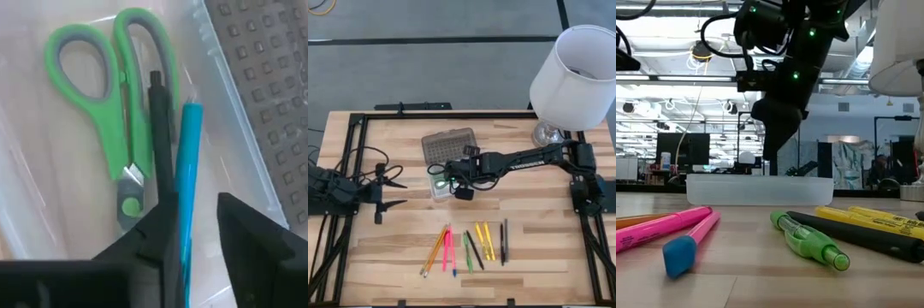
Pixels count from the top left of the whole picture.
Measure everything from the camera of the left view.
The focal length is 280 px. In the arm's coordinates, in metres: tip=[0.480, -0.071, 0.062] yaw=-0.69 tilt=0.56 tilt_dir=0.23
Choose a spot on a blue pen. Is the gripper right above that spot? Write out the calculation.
Blue pen: pixel (187, 171)
Going straight down, the gripper lands at: (153, 194)
Gap right in the image ≈ 0.018 m
Gap up in the image ≈ 0.013 m
Image right, in the arm's axes = (cos(yaw), sin(yaw)) = (cos(-0.69), sin(-0.69)) = (0.771, -0.637)
Image up, in the arm's axes = (-sin(yaw), cos(yaw)) = (0.637, 0.771)
Move = gap right · image right + gap up · image up = 0.018 · (0.771, -0.637) + 0.013 · (0.637, 0.771) = (0.022, -0.001) m
Target = tip + move = (0.480, -0.071) + (0.022, -0.001) = (0.502, -0.072) m
Length of the move = √(0.022² + (-0.001)²) = 0.022 m
Lined up (within 0.02 m)? 0.022 ≥ 0.02, so no
